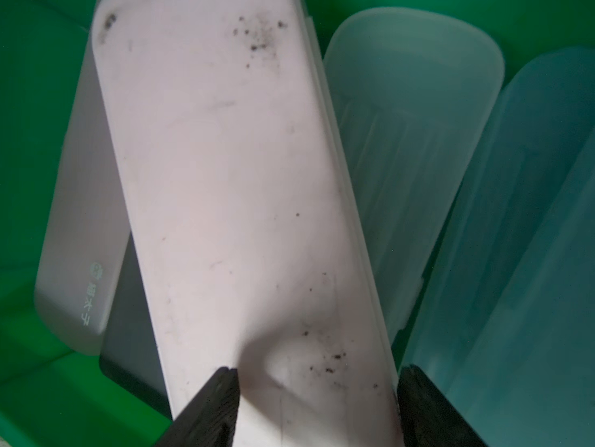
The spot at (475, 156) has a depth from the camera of 11cm.
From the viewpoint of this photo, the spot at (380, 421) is 8cm away.
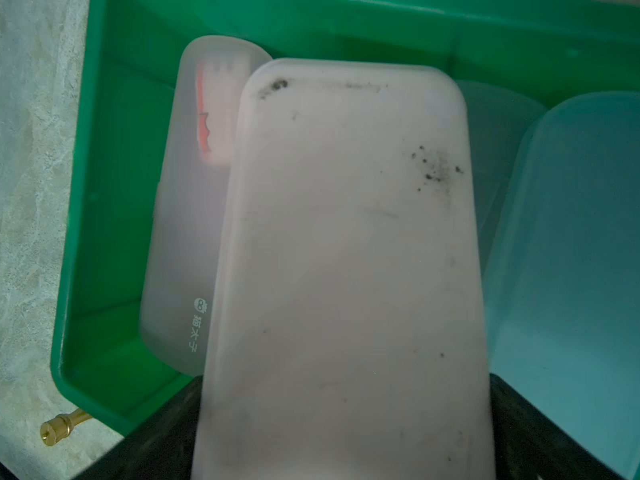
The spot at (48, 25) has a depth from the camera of 22cm.
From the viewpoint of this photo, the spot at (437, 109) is 9cm away.
